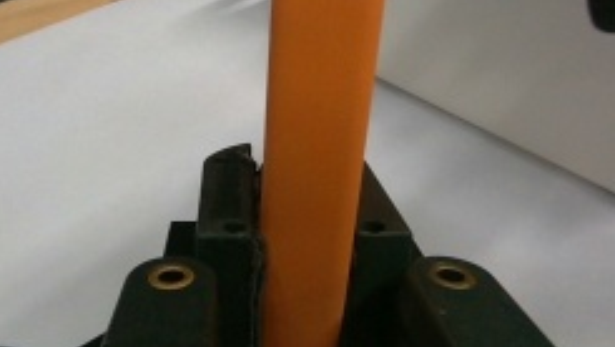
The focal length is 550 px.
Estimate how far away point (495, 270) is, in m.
0.25
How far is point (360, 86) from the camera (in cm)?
6.5
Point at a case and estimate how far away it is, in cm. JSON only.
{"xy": [317, 99], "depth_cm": 6.6}
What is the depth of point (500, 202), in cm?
27.8
